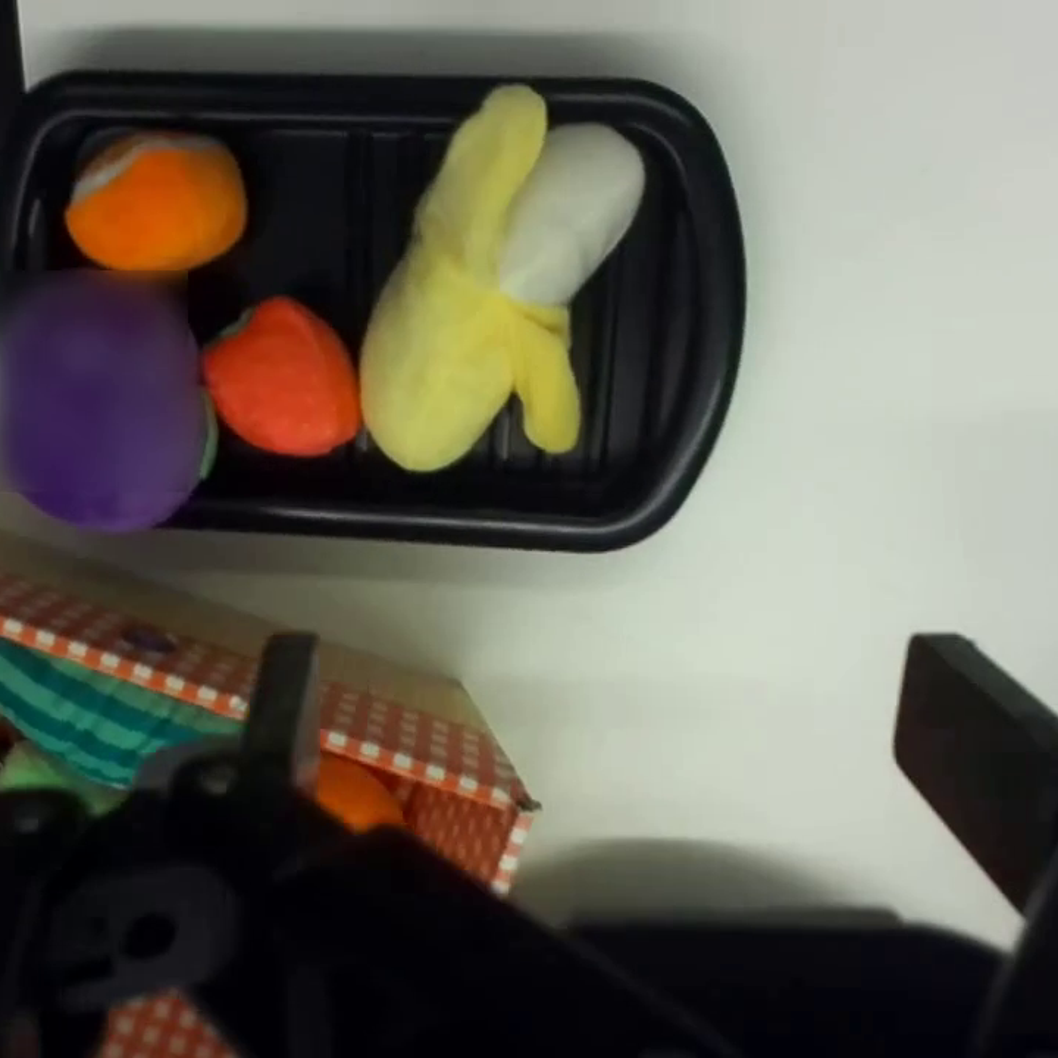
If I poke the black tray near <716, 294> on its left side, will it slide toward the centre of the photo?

No.

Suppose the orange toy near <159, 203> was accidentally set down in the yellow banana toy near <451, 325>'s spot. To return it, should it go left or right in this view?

Left.

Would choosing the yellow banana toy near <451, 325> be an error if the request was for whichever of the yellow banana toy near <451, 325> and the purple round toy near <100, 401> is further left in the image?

Yes.

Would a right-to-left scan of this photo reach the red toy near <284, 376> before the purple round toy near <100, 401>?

Yes.

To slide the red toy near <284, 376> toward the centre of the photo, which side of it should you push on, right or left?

Left.

